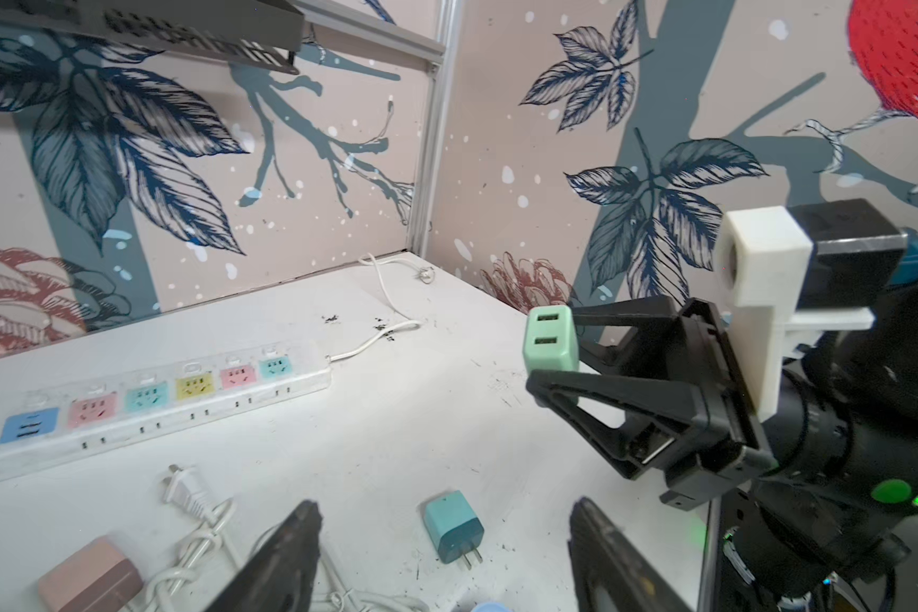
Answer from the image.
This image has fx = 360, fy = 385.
Of the long power strip or the teal plug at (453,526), which would a right-moving sweep hit last? Answer: The teal plug
After turning this image 90 degrees to the right, is the long power strip in the bottom or top half? Answer: Top
